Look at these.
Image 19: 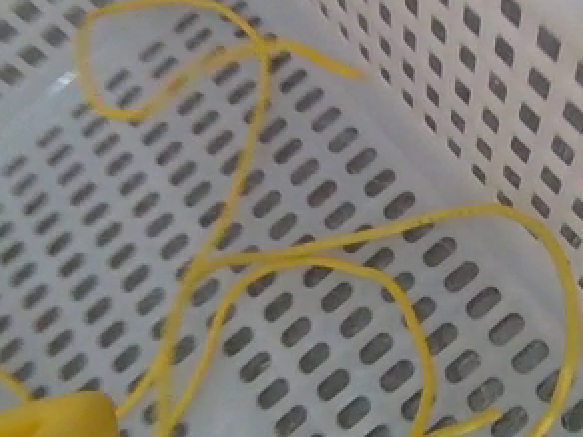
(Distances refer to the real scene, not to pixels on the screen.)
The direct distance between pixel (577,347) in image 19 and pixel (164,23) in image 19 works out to 0.176 m.
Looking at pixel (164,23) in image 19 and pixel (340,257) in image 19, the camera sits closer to pixel (340,257) in image 19.
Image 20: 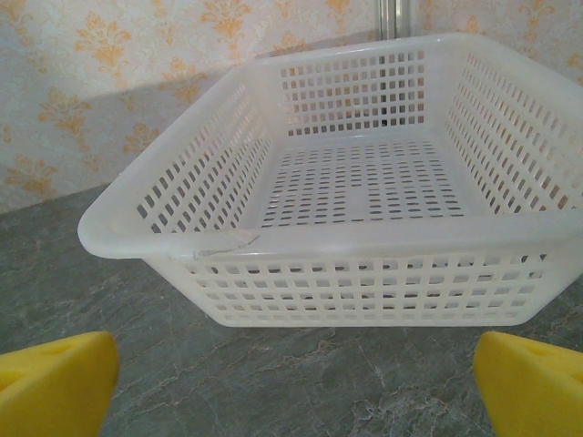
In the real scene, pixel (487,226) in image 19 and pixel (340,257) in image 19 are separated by 0.045 m, point to point.
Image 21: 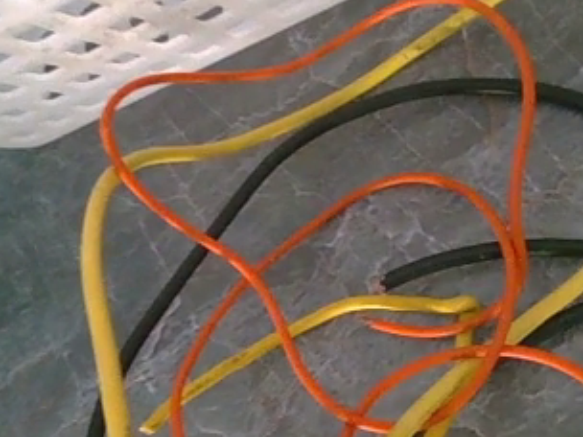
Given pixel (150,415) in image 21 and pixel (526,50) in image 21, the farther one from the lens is pixel (150,415) in image 21.
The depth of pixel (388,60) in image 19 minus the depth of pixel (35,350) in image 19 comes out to -0.040 m.
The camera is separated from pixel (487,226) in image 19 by 0.217 m.
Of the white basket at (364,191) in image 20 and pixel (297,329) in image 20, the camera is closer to pixel (297,329) in image 20.
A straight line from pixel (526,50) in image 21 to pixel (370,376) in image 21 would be 0.068 m long.
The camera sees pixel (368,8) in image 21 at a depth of 0.170 m.
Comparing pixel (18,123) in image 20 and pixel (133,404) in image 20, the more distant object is pixel (18,123) in image 20.
